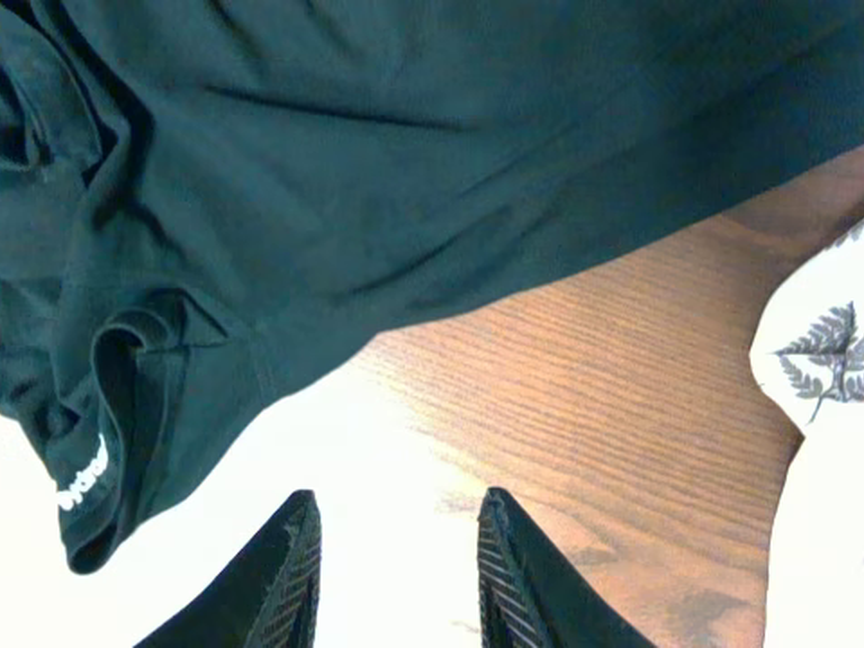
[request] If a hook dragged the tiny white logo at column 71, row 495 horizontally until it reached the nearer side edge of the picture, would it move left or right?
[reply] Left
[request] Where should a robot be, right or left of the black fabric at column 222, row 186, to push it away from the side edge of the picture it's nearest?
[reply] Left
